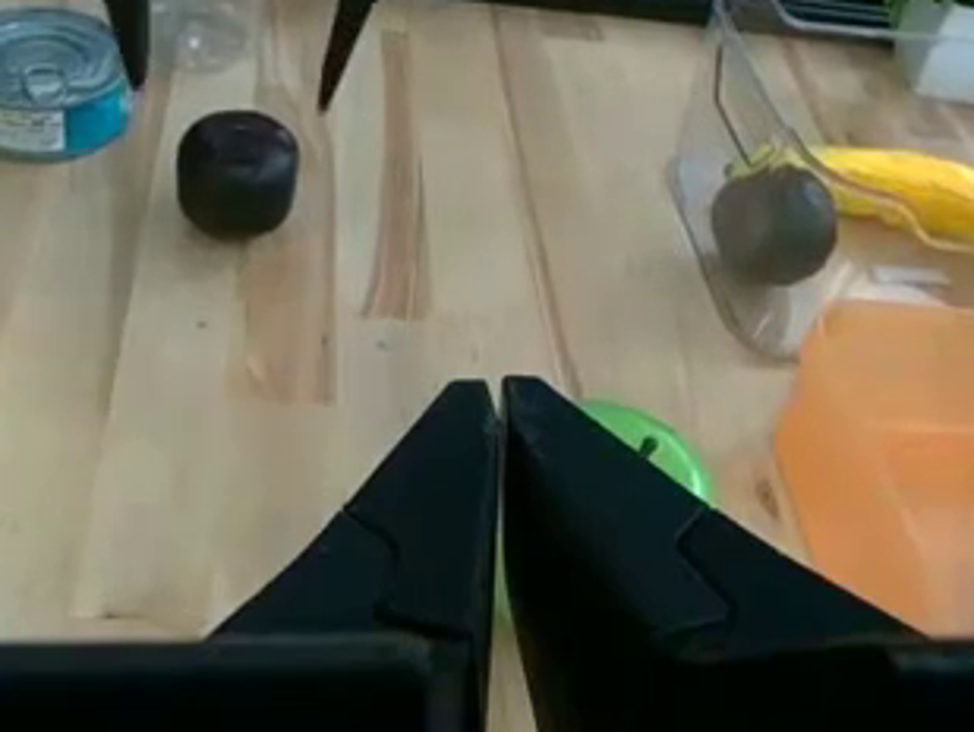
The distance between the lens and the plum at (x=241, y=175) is 435 millimetres.
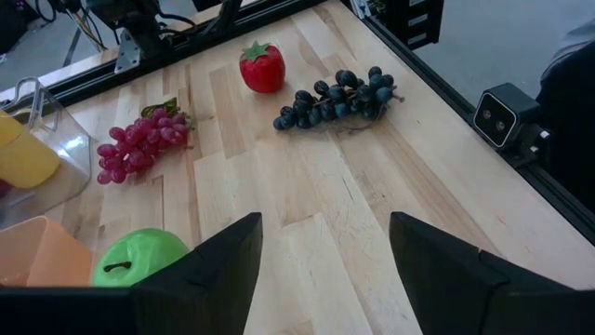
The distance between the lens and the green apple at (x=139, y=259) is 248 millimetres.
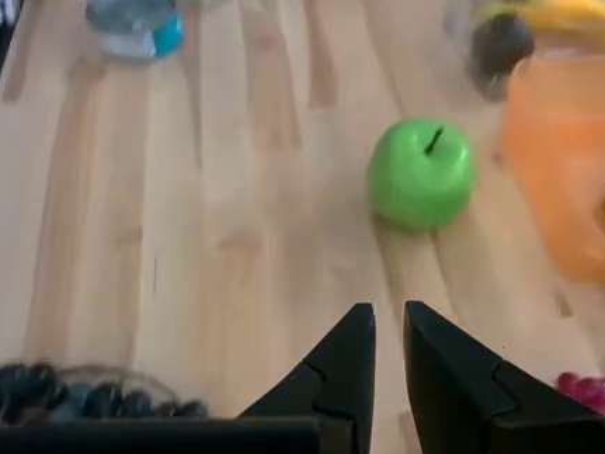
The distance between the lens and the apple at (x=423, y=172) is 310 millimetres.
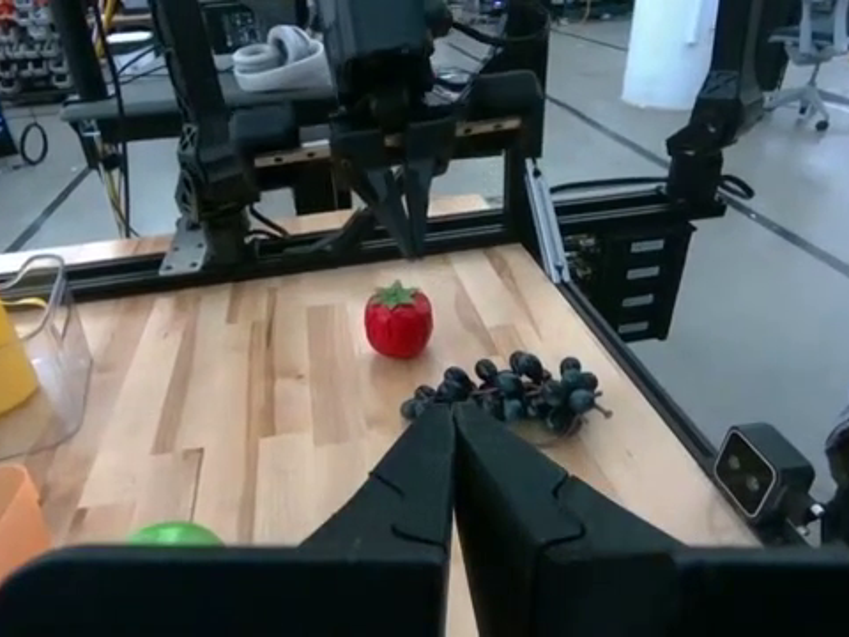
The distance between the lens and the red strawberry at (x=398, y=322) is 508 millimetres.
